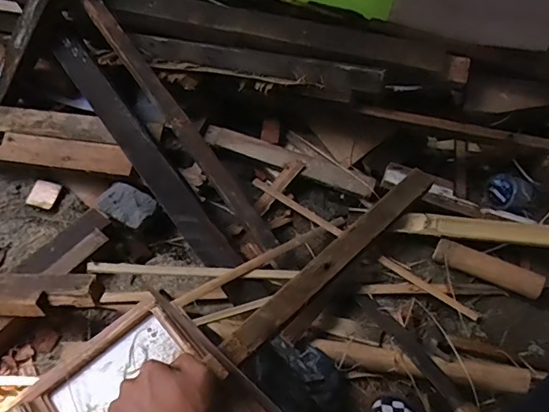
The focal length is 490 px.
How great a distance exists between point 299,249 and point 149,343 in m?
0.454

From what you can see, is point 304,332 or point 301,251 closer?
point 304,332

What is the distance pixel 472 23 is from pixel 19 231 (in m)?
1.087

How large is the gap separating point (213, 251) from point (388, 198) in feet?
1.154

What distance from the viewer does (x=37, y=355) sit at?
0.832 metres

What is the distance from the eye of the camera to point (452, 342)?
816 mm

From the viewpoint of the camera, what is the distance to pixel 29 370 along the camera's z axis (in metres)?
0.818

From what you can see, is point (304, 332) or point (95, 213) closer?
point (304, 332)

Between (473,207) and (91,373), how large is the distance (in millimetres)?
725

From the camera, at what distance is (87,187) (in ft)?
3.419

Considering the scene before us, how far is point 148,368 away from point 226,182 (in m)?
0.484

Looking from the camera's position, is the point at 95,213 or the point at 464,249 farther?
the point at 95,213

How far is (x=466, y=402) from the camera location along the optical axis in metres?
0.725

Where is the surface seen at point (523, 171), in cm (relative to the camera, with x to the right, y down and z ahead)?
(50.3, -7.0, 97.5)

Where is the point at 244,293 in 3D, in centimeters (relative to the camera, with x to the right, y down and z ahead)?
(-4.9, 14.5, 80.7)

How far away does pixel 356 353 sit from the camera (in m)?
0.793

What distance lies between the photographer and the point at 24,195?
1026mm

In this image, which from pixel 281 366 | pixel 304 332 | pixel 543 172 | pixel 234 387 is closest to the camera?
pixel 234 387

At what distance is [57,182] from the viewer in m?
1.042

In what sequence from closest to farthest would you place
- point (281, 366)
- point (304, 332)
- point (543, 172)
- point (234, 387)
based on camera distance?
point (234, 387)
point (281, 366)
point (304, 332)
point (543, 172)

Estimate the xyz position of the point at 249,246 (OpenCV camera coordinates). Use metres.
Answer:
(-0.047, 0.076, 0.917)

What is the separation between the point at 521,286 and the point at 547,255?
3.23 inches

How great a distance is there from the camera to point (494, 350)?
0.804m
